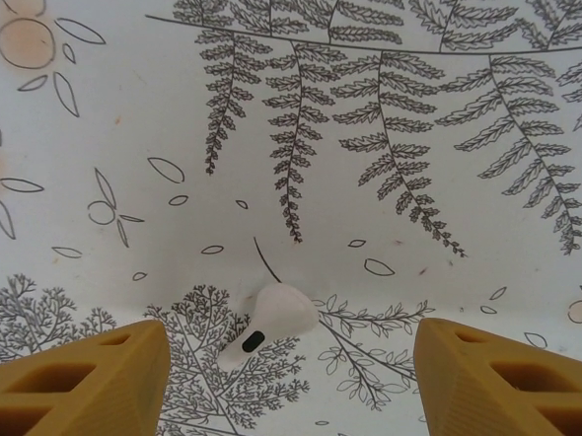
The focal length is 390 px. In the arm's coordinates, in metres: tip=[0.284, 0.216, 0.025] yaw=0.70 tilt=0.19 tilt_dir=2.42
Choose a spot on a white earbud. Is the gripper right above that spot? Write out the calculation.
White earbud: pixel (285, 313)
Going straight down, the gripper lands at: (293, 313)
Offset right in the image ≈ -0.002 m
Offset up in the image ≈ -0.001 m
Image right, in the arm's axes = (cos(yaw), sin(yaw)) = (cos(0.70), sin(0.70)) = (0.765, 0.644)
Image up, in the arm's axes = (-sin(yaw), cos(yaw)) = (-0.644, 0.765)
Move = offset right × image right + offset up × image up = -0.002 × (0.765, 0.644) + (-0.001) × (-0.644, 0.765) = (-0.001, -0.002) m
Goal = tip + move = (0.284, 0.216) + (-0.001, -0.002) = (0.283, 0.214) m
Length of the move = √((-0.001)² + (-0.002)²) = 0.002 m
Lined up (within 0.02 m)? 0.002 < 0.02, so yes
